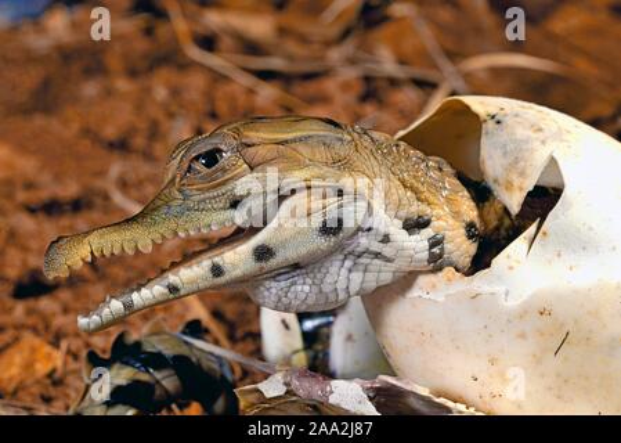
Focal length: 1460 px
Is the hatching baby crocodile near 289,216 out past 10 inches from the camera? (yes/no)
No
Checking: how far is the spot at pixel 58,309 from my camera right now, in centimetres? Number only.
23.2
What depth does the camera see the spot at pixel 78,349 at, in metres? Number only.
0.224
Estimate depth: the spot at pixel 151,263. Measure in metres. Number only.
0.243
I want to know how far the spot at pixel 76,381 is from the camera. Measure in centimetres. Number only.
21.7
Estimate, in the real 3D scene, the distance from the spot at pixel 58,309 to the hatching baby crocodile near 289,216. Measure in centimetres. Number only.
7.2
